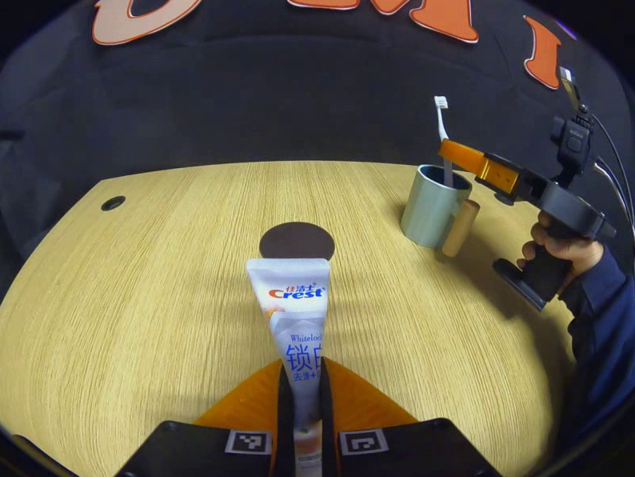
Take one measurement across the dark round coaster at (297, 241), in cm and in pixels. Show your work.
True span: about 10.4 cm
Opposite edges: (260, 239), (333, 241)
Span in the image = sqrt((333 - 260)^2 + (241 - 239)^2) = 73 px
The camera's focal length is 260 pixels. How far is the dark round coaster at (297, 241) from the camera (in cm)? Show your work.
Distance = focal length * true span / span in the image = 260 * 10.4 / 73 = 37.0 cm
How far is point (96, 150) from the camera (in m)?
0.455
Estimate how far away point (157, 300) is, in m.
0.264
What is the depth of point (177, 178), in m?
0.505
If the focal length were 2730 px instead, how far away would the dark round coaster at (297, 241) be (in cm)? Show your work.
Distance = focal length * true span / span in the image = 2730 * 10.4 / 73 = 388.9 cm
